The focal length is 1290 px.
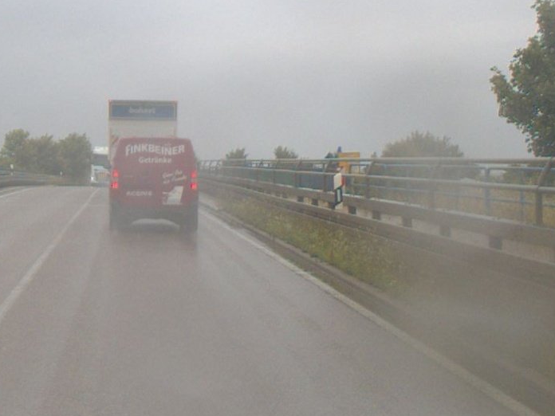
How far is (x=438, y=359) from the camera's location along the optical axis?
10.0 metres

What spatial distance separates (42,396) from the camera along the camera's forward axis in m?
8.09

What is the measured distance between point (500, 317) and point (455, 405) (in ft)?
7.90

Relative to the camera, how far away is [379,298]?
14.1 metres

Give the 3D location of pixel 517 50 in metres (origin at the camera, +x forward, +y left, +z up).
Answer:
(35.91, -6.54, 4.12)

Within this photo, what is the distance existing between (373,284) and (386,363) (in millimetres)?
5416

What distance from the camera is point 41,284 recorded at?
1527 centimetres

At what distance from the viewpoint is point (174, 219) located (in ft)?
86.3

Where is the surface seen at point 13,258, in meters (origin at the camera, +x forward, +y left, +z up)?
(19.02, 3.95, -0.72)

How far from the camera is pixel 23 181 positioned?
78343mm

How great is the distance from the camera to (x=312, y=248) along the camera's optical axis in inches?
782

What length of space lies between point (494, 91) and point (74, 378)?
1107 inches

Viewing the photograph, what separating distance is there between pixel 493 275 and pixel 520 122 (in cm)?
2453

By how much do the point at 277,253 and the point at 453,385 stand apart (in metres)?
11.8

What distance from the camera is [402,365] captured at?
9.78 metres

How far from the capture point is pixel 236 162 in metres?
42.9

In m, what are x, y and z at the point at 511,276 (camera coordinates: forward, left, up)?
(11.57, -2.04, -0.56)

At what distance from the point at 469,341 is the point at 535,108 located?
87.8 ft
